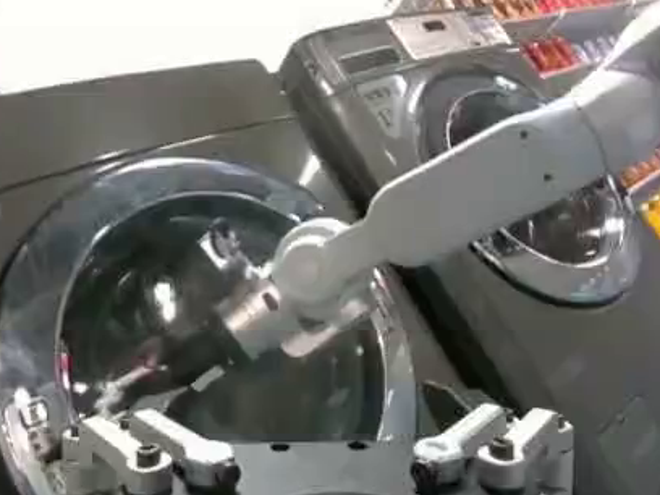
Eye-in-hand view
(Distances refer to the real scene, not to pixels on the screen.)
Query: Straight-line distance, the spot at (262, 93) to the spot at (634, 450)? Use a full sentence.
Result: Measured point to point, the spot at (262, 93) and the spot at (634, 450) are 86.3 cm apart.
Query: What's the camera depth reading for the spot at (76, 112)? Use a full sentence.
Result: The range from the camera to the spot at (76, 112) is 71.9 cm.
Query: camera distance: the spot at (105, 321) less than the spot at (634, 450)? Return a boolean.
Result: True
